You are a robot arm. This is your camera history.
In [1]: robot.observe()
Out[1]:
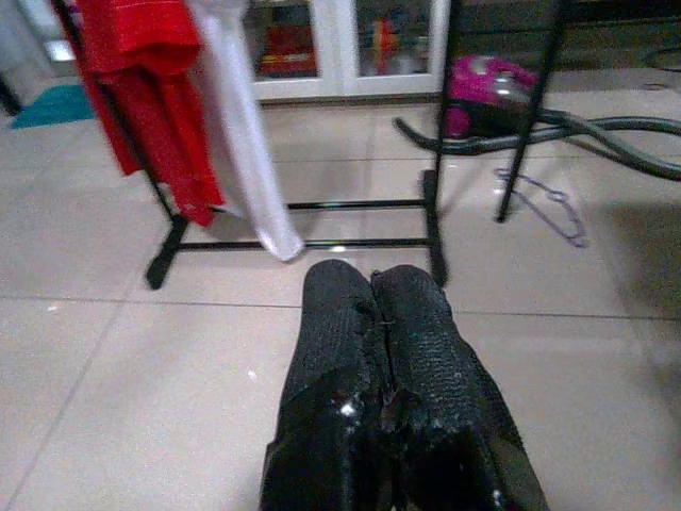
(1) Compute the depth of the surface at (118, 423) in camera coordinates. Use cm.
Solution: The depth is 77.5 centimetres.
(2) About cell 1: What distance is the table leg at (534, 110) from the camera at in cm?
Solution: Approximately 80.2 centimetres.
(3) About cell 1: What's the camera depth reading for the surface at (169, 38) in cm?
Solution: Depth: 58.9 centimetres.
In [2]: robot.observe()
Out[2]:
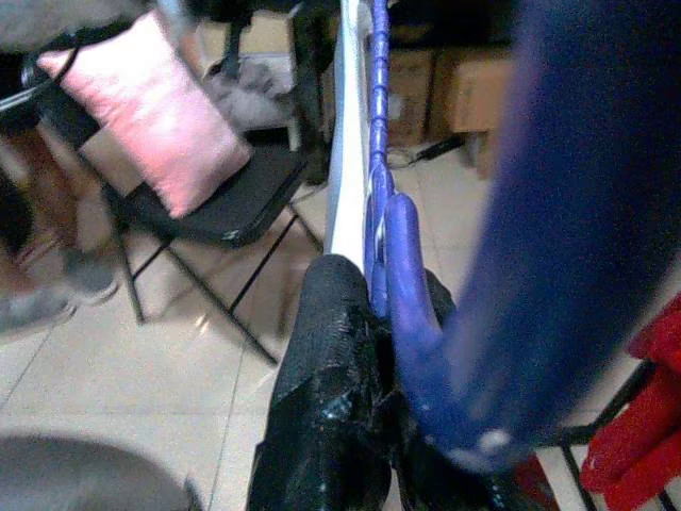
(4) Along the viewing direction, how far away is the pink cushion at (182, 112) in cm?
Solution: Somewhere near 84.9 centimetres.
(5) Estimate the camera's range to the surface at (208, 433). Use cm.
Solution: About 89.9 centimetres.
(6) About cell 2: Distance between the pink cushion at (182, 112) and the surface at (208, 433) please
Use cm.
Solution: Roughly 65.8 centimetres in a straight line.
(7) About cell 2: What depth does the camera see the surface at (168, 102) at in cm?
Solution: Roughly 83.0 centimetres.
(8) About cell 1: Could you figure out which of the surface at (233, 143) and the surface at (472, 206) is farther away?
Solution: The surface at (472, 206) is the farther one.
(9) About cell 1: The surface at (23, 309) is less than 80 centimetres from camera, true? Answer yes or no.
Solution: no
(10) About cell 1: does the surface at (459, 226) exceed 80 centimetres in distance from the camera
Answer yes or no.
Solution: yes
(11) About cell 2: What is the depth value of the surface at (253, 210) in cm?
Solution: It's roughly 89.9 centimetres from the lens.
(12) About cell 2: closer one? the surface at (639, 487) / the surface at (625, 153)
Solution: Should be the surface at (625, 153).
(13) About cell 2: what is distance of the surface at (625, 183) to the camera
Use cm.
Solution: Approximately 6.1 centimetres.
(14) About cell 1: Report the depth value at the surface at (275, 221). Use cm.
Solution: About 89.9 centimetres.
